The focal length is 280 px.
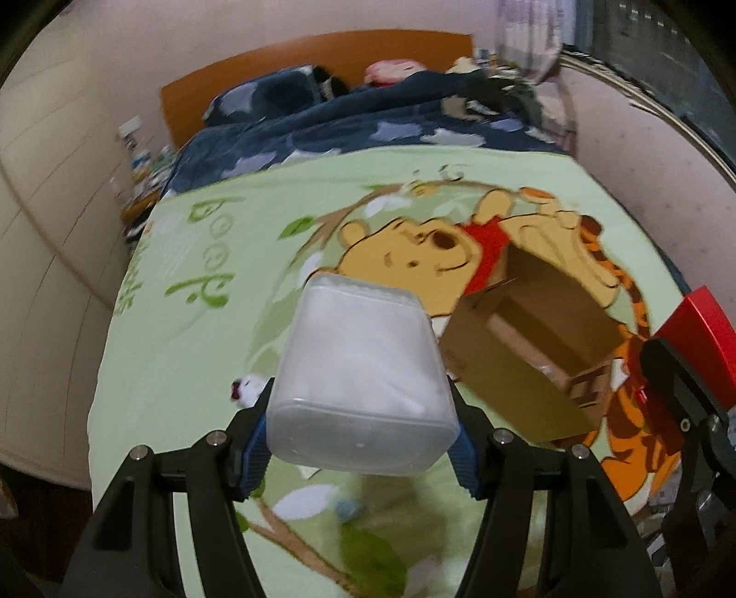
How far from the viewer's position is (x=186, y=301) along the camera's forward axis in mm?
546

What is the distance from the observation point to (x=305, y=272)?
0.562m

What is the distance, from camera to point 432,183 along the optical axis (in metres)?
0.687

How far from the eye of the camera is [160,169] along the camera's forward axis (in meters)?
1.233

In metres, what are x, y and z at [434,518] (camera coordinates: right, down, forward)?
(0.103, 0.292, 0.303)

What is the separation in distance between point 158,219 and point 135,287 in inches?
12.27

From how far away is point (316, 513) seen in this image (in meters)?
0.325

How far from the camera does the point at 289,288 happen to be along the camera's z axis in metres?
0.546

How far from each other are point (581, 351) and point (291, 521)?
506 millimetres

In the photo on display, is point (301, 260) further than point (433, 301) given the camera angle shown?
Yes

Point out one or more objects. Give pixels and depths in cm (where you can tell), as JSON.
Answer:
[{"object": "red box", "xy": [690, 317]}, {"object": "translucent white plastic tub", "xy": [363, 368], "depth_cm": 9.1}, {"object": "open cardboard box", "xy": [538, 340], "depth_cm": 41.0}, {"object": "green cartoon blanket", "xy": [184, 349], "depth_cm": 48.2}]

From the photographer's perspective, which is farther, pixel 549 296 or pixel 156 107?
pixel 156 107

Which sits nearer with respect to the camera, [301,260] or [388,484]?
[388,484]

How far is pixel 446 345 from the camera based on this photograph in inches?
14.95

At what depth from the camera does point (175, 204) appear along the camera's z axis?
799 millimetres

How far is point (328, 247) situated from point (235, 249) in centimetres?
23.4

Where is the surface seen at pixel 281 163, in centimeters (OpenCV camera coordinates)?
(-27.3, -49.7, 85.8)

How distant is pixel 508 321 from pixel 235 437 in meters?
0.475
